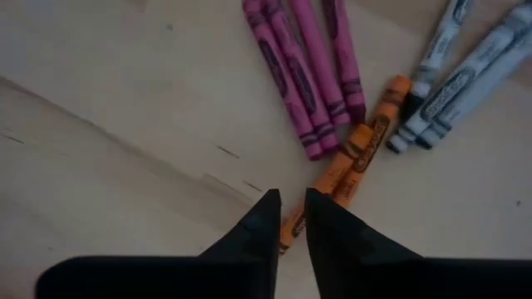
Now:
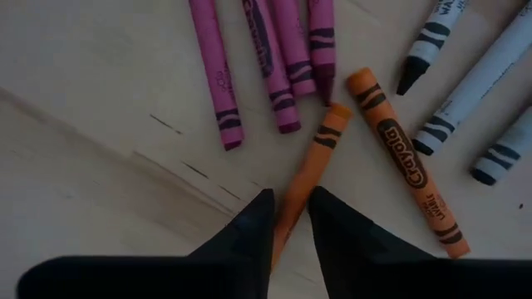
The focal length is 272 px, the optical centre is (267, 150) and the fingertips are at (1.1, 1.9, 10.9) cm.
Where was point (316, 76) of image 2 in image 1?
[350, 111]
